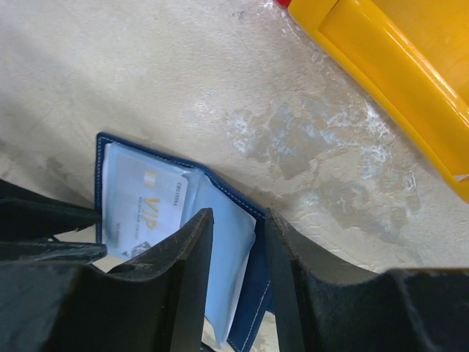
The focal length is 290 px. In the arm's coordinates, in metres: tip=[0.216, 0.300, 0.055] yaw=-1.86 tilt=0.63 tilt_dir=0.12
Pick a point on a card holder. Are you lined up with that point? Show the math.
Card holder: at (207, 191)
Where the gripper would land if lowered vertically: (256, 189)
Gap right in the picture ≈ -0.030 m
Gap up in the picture ≈ -0.001 m
Picture right, in the arm's axes = (cos(yaw), sin(yaw)) = (cos(-1.86), sin(-1.86)) = (-0.285, -0.958)
Picture up, in the arm's axes = (-sin(yaw), cos(yaw)) = (0.958, -0.285)
Move = gap right × picture right + gap up × picture up = -0.030 × (-0.285, -0.958) + (-0.001) × (0.958, -0.285) = (0.008, 0.029) m
New position = tip + move = (0.216, 0.300) + (0.008, 0.029) = (0.224, 0.329) m
Length of the move = √(0.008² + 0.029²) = 0.030 m
Lined up (within 0.02 m)? 0.030 ≥ 0.02, so no
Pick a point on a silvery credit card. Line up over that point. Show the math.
Silvery credit card: at (143, 194)
Where the gripper would land if lowered vertically: (256, 189)
Gap right in the picture ≈ -0.076 m
Gap up in the picture ≈ -0.007 m
Picture right, in the arm's axes = (cos(yaw), sin(yaw)) = (cos(-1.86), sin(-1.86)) = (-0.285, -0.958)
Picture up, in the arm's axes = (-sin(yaw), cos(yaw)) = (0.958, -0.285)
Move = gap right × picture right + gap up × picture up = -0.076 × (-0.285, -0.958) + (-0.007) × (0.958, -0.285) = (0.015, 0.075) m
New position = tip + move = (0.216, 0.300) + (0.015, 0.075) = (0.231, 0.375) m
Length of the move = √(0.015² + 0.075²) = 0.076 m
Lined up before the move (within 0.02 m)? 0.076 ≥ 0.02, so no
